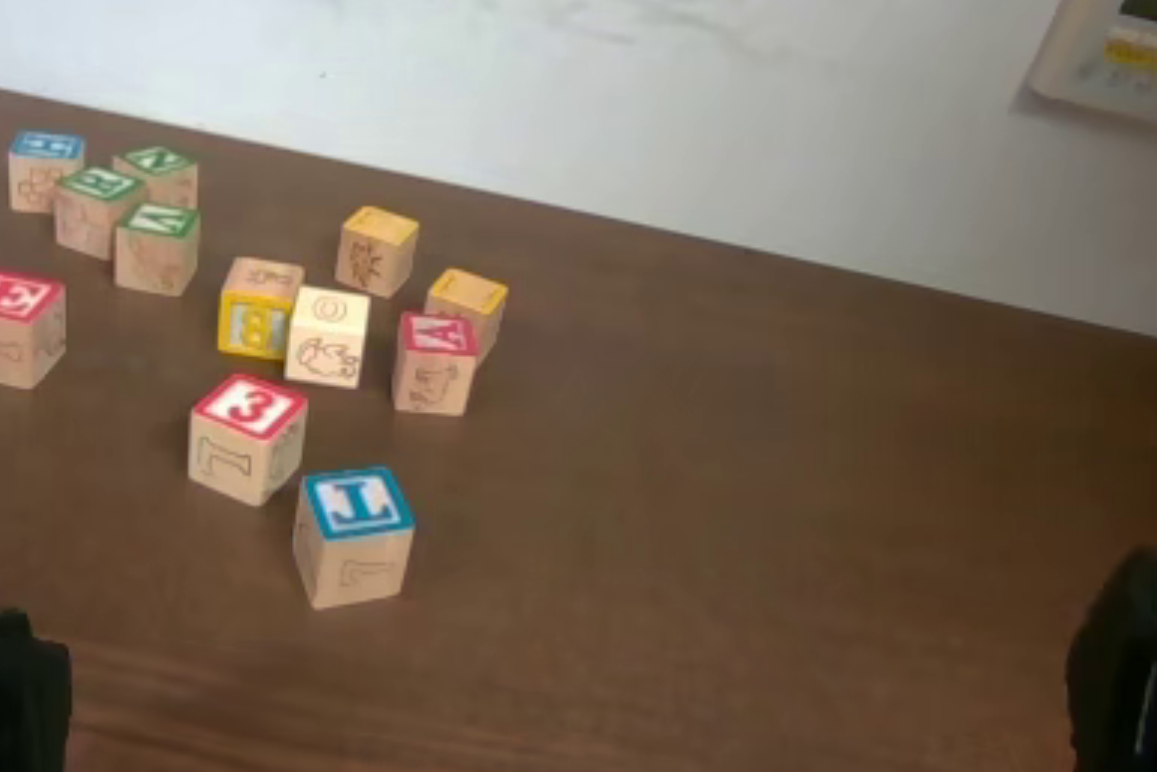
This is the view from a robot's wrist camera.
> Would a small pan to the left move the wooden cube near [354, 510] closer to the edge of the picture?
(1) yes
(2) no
2
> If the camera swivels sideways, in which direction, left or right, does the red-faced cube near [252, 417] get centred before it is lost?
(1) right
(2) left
2
